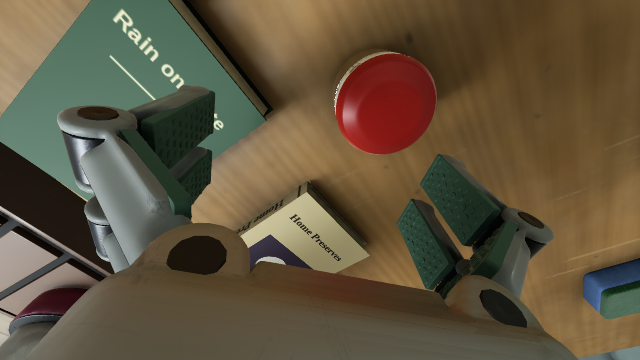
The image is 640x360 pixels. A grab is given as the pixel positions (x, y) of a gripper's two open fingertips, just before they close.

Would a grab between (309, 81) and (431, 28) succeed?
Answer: No

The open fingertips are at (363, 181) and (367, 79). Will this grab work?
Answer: No

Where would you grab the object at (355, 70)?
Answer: [[333, 138], [430, 51]]

